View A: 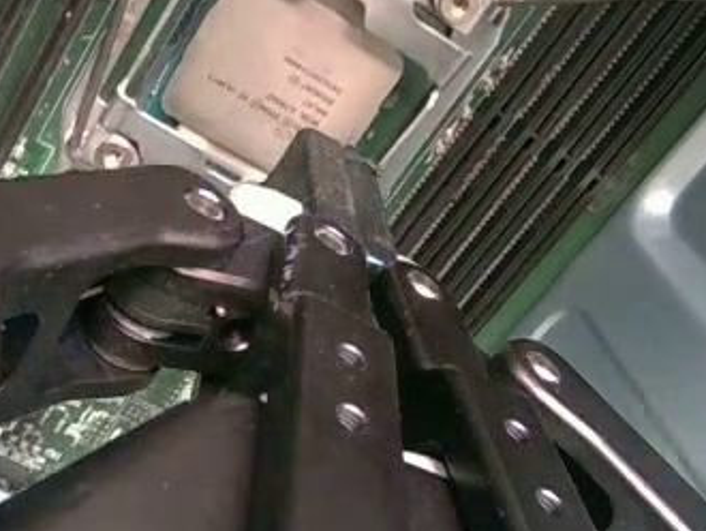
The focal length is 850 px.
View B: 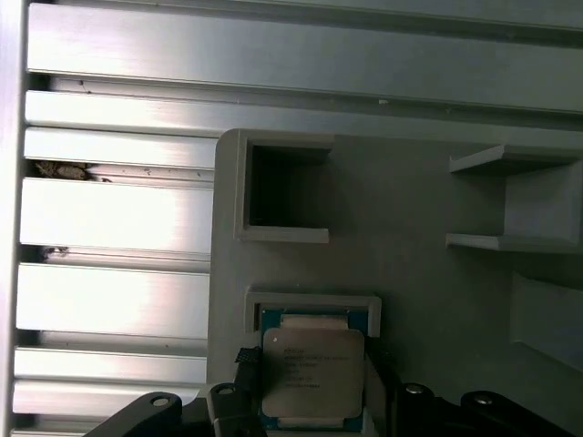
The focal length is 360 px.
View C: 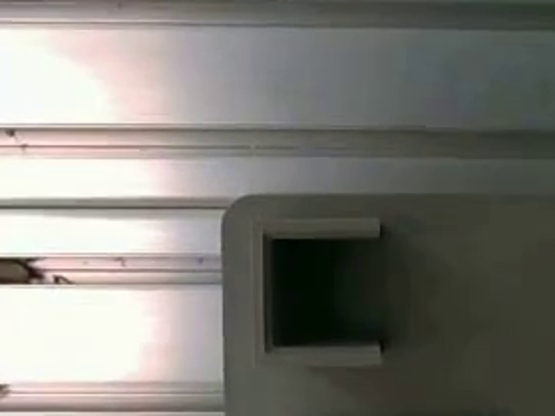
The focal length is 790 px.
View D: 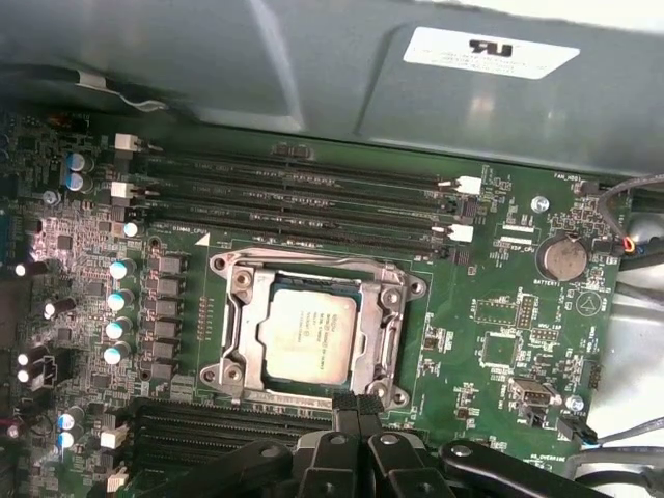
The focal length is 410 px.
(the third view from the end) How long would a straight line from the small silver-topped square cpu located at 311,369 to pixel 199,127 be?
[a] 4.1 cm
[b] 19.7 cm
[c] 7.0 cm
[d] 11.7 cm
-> d
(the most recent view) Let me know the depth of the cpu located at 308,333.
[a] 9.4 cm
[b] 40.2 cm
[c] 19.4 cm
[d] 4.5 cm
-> c
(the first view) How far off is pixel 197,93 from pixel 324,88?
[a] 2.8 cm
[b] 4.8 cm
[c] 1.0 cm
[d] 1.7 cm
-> a
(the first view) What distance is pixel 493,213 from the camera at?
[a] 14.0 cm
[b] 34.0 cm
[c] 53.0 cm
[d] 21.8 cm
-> d
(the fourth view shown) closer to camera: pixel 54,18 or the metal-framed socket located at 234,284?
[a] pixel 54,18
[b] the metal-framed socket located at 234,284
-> a
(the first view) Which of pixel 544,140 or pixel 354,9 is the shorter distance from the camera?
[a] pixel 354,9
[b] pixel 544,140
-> a
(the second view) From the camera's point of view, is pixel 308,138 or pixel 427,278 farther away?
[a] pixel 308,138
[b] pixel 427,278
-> b
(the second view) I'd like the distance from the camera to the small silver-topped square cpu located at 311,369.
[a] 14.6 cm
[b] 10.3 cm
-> a
